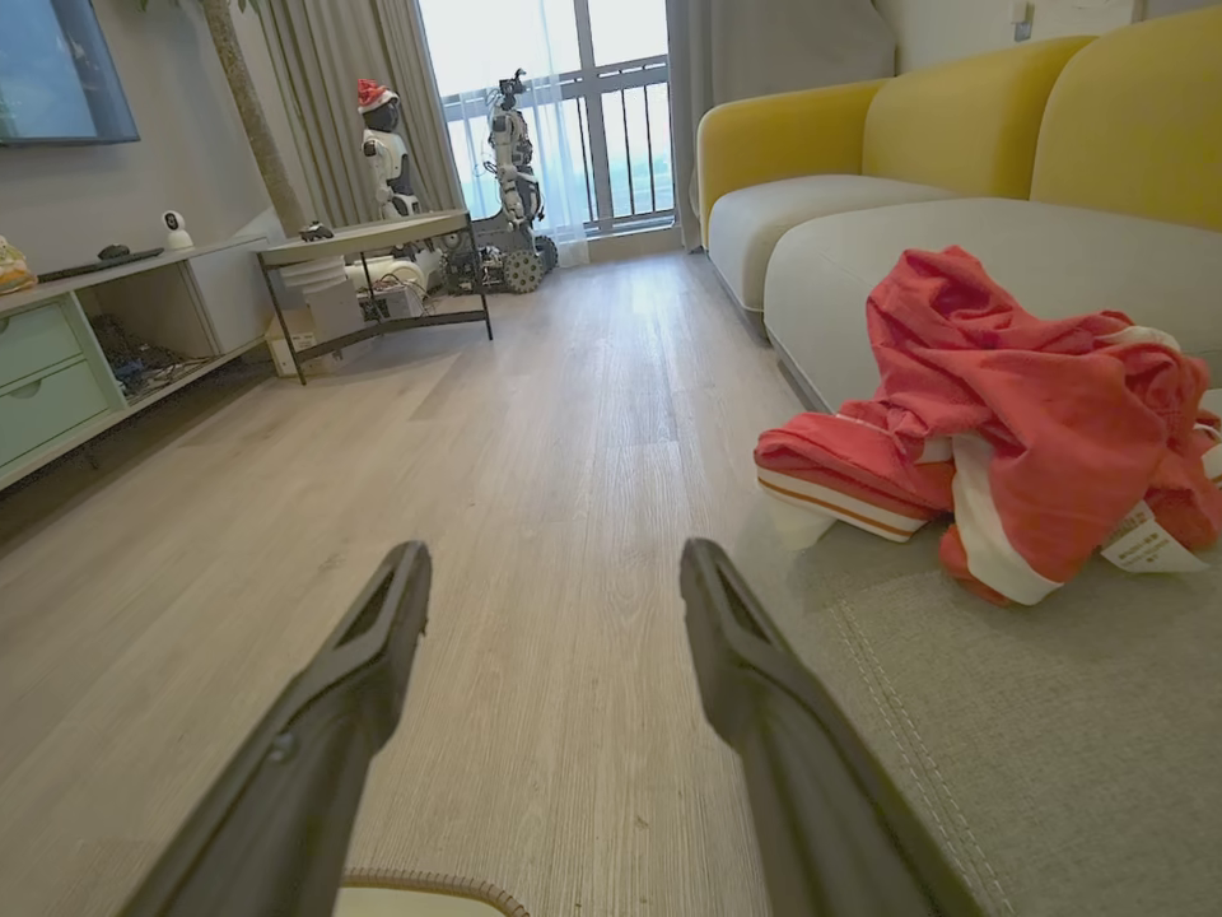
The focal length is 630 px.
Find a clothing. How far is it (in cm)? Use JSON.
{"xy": [1024, 419], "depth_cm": 27.9}
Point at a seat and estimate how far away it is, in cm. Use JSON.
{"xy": [1138, 739], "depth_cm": 22.7}
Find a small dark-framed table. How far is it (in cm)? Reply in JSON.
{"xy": [391, 232], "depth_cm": 207.7}
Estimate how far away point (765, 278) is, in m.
1.717
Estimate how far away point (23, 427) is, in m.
1.426
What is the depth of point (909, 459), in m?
0.332
